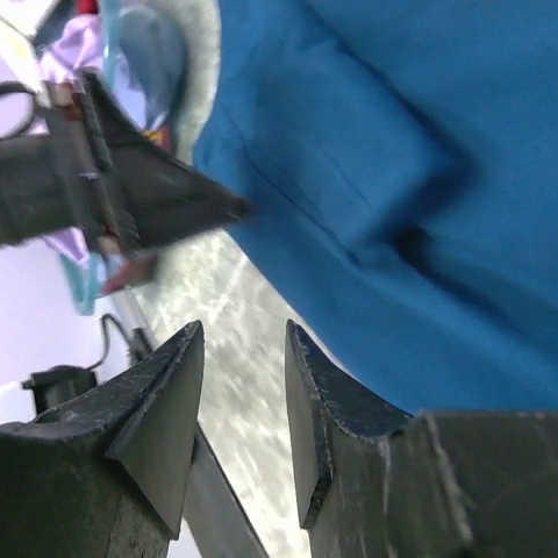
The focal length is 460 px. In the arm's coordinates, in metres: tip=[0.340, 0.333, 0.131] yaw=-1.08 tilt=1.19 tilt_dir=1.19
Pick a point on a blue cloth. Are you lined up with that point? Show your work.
Blue cloth: pixel (421, 150)
Where the gripper would land, going straight down: (446, 307)
Gap right in the image ≈ -0.006 m
Gap up in the image ≈ 0.068 m
Image right, in the arm's axes = (cos(yaw), sin(yaw)) = (cos(-1.08), sin(-1.08)) = (0.471, -0.882)
Image up, in the arm's axes = (-sin(yaw), cos(yaw)) = (0.882, 0.471)
Move = gap right · image right + gap up · image up = -0.006 · (0.471, -0.882) + 0.068 · (0.882, 0.471) = (0.057, 0.037) m
Goal = tip + move = (0.340, 0.333) + (0.057, 0.037) = (0.397, 0.370) m
Distance to move = √(0.057² + 0.037²) = 0.068 m
Lined up (within 0.02 m)? 0.068 ≥ 0.02, so no
